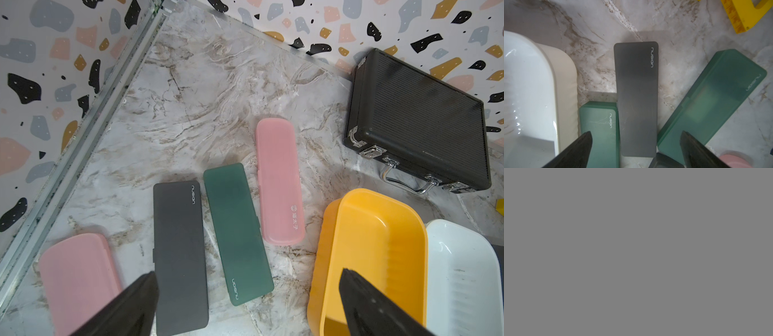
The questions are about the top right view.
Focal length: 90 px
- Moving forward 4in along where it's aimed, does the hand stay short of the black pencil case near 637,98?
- no
